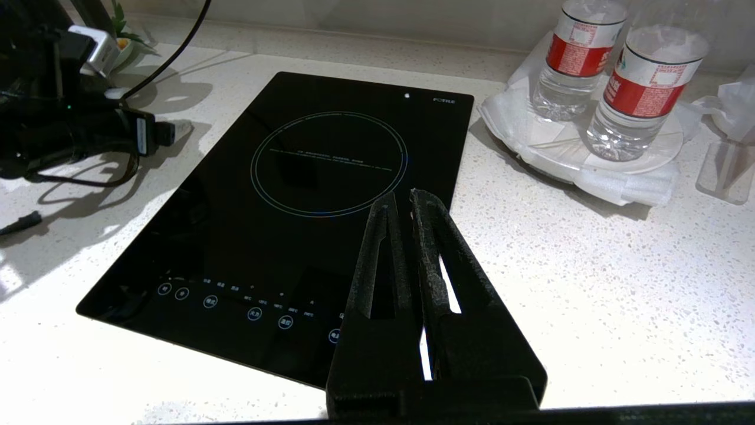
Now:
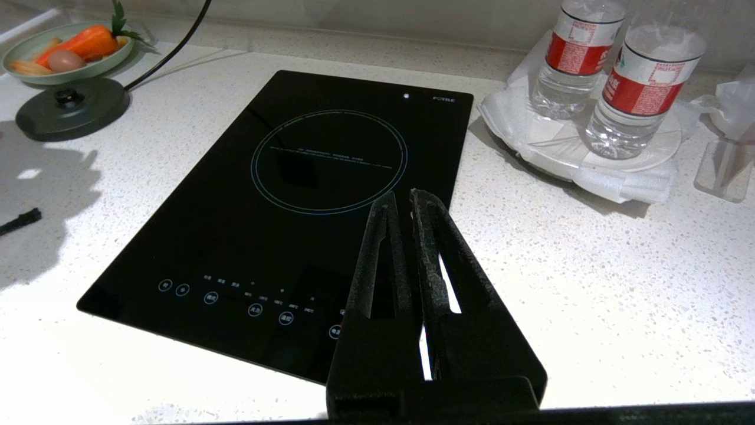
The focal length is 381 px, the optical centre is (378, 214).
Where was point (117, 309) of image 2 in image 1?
[116, 313]
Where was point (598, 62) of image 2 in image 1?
[599, 64]
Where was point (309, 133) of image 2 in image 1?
[309, 135]
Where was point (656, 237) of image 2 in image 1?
[657, 240]
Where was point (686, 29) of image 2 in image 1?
[688, 31]
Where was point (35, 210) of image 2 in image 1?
[35, 213]
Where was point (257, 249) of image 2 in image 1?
[257, 252]
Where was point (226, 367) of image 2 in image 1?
[226, 371]
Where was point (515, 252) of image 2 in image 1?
[515, 255]
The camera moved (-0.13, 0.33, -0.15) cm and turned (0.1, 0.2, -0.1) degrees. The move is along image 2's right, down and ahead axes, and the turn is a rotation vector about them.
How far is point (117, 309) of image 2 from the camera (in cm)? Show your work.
Match in image 1: (116, 313)
Lens distortion: small
Without the rotation = (116, 313) rotated by (-0.1, -0.2, 0.1) degrees = (114, 313)
Shift in y = 313 - 309 = 4 px, too small to triangulate
Depth by eye: about 34.1 cm
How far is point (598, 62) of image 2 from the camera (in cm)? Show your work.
Match in image 1: (599, 64)
Lens distortion: small
Without the rotation = (599, 64) rotated by (-0.1, -0.2, 0.1) degrees = (597, 65)
Shift in y = 65 - 62 = 3 px, too small to triangulate
Depth by eye: about 40.4 cm
